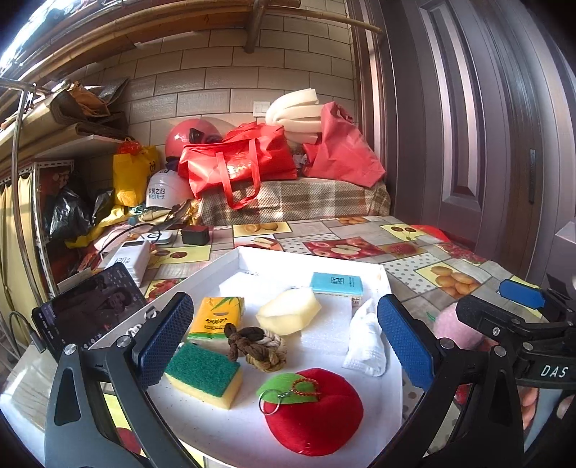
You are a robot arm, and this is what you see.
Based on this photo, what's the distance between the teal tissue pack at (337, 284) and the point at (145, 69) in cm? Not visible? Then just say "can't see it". 131.5 centimeters
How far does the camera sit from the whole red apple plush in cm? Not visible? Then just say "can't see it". 9.7 centimeters
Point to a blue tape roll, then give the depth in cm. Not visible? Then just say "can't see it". can't see it
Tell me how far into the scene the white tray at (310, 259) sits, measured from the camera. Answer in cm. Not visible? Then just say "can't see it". 34.0 centimeters
